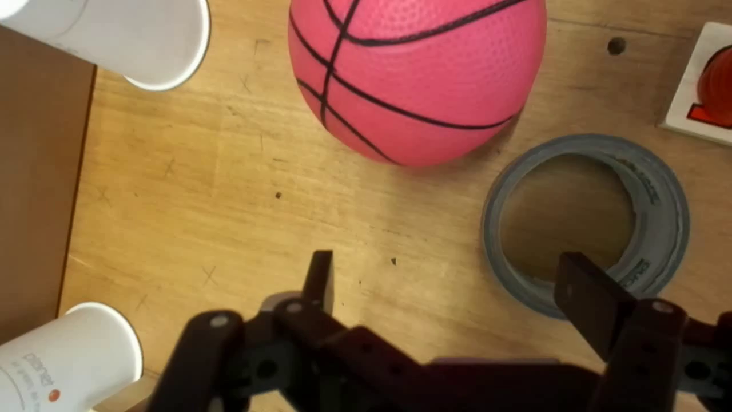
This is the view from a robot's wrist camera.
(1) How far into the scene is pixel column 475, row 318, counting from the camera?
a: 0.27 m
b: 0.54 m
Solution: a
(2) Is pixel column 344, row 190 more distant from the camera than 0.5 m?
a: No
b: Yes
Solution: a
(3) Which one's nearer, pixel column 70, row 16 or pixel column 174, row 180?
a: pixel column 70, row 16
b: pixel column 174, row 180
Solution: a
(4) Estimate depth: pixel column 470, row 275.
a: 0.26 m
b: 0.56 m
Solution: a
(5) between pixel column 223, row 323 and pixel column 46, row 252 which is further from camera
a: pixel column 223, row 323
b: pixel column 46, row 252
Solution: b
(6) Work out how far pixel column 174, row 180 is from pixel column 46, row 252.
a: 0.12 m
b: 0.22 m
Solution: a
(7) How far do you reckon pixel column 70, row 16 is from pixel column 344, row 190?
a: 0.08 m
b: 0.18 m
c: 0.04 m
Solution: b
